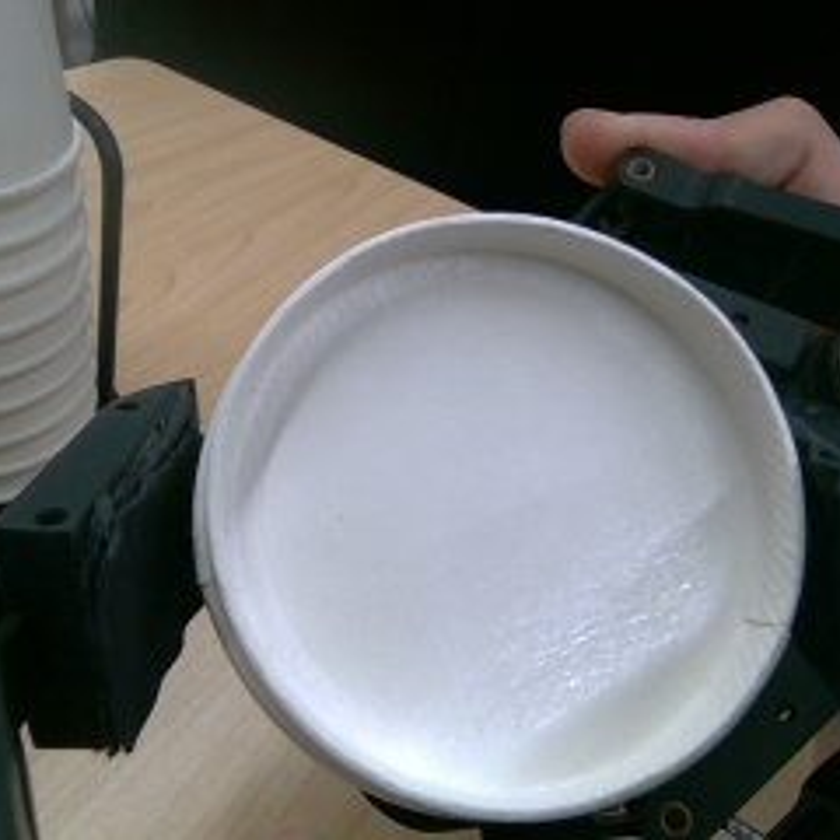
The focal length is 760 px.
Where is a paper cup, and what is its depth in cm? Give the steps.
Position in the image: (502, 495)
Opposite edges: (197, 518), (799, 518)
Span in pixels = 799 - 197 = 602 px
True span ≈ 6.6 cm
Distance = focal length · true span / span in pixels = 760 · 6.6 / 602 = 8.3 cm
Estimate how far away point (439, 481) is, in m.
0.09
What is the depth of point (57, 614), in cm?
7.1
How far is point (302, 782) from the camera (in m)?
0.23
